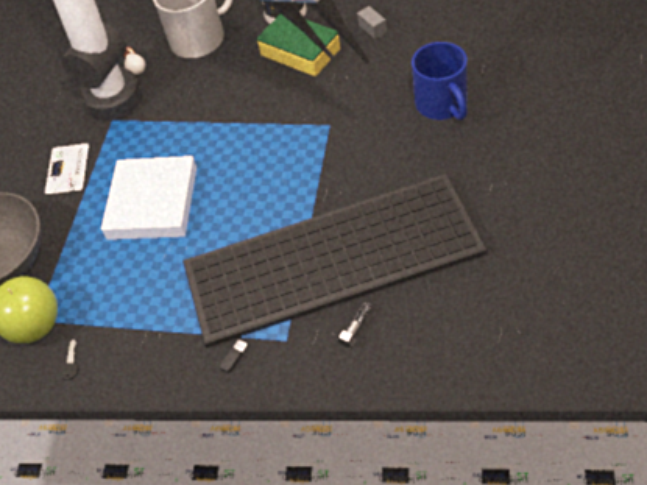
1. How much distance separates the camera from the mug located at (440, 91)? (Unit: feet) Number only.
4.1
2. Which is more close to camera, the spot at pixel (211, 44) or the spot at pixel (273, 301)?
spot at pixel (273, 301)
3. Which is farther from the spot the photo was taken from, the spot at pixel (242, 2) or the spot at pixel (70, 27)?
spot at pixel (242, 2)
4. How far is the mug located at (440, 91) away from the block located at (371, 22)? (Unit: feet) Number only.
0.7
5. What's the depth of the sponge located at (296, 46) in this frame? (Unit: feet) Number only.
4.5
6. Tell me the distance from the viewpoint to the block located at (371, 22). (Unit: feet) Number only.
4.6
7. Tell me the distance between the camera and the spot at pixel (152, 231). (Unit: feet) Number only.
4.0
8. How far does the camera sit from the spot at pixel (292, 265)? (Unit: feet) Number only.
3.8
